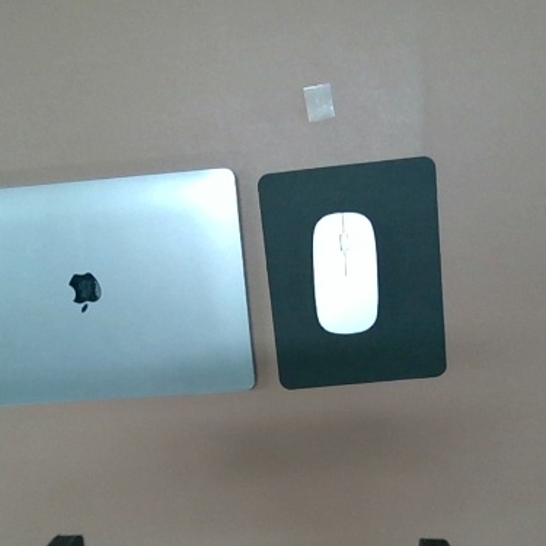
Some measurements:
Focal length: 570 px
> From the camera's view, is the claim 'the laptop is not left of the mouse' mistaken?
yes
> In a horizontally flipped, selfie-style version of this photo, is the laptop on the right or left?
right
